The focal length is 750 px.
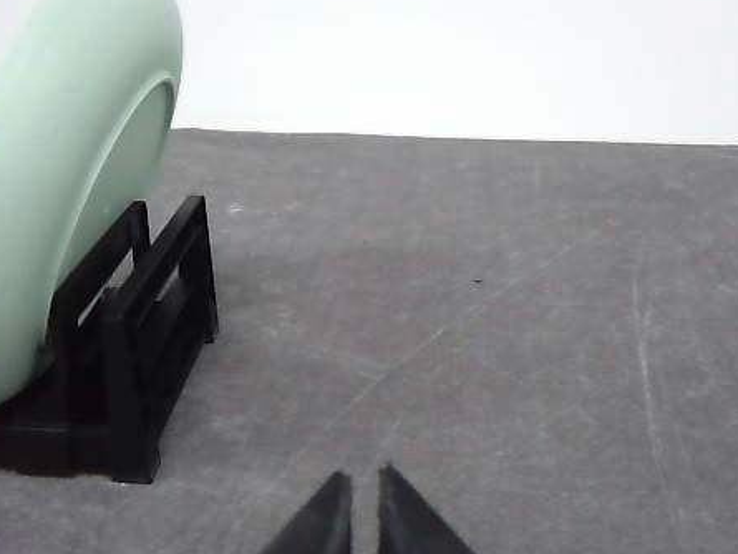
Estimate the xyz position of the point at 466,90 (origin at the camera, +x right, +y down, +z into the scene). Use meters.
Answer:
(0.089, -0.169, 0.693)

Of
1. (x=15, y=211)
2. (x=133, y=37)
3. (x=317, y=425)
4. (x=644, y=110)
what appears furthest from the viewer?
(x=644, y=110)

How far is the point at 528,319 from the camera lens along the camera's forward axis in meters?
0.418

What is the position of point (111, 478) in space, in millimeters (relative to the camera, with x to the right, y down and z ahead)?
(-103, 81, 298)

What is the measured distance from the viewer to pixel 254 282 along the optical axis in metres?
0.451

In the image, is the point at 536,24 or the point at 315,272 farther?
the point at 536,24

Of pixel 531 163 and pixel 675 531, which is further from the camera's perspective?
pixel 531 163

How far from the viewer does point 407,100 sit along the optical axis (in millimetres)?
700

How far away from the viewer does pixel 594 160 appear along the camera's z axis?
26.00 inches

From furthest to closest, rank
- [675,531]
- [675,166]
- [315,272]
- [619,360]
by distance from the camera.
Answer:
[675,166] → [315,272] → [619,360] → [675,531]

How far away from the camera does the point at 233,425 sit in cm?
33.1

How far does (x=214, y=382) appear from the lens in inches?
14.15

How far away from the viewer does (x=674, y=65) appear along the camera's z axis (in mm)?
676

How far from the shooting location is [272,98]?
0.704 m

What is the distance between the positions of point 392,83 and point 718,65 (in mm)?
286

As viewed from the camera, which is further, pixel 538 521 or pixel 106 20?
pixel 538 521

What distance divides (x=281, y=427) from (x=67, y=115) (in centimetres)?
16.2

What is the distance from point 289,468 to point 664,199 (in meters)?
0.399

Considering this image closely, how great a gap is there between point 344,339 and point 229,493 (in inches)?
4.86

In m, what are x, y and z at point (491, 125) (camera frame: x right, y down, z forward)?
(0.114, -0.140, 0.706)

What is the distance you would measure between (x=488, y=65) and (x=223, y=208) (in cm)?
28.7

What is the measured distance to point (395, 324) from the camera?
410mm

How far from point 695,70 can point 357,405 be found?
503 mm
